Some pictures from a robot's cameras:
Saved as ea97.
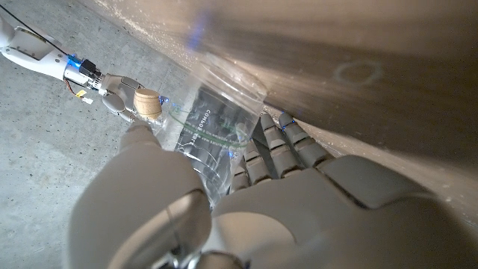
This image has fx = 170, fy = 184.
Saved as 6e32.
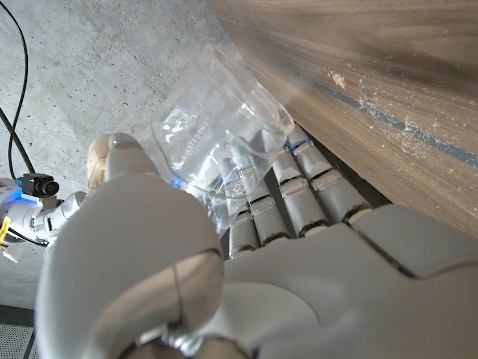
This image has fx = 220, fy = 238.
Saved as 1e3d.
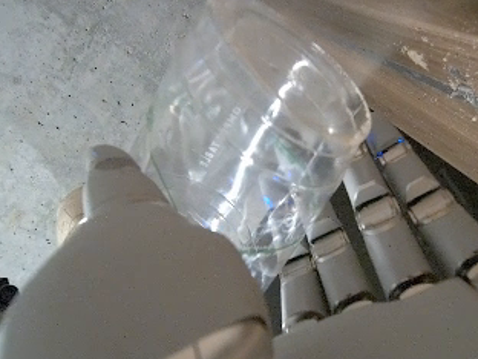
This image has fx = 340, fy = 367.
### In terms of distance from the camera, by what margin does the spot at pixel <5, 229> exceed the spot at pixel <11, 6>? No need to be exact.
19 cm

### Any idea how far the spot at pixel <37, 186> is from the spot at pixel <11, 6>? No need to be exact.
36 cm

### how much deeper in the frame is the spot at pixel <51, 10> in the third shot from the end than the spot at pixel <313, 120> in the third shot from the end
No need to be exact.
48 cm

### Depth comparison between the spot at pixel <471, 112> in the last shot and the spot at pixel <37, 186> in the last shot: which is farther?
the spot at pixel <37, 186> in the last shot

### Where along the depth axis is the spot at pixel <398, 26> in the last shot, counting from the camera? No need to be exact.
29 cm

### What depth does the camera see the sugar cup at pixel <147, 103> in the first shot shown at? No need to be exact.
43 cm

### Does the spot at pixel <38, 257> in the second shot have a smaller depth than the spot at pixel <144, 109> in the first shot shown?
no

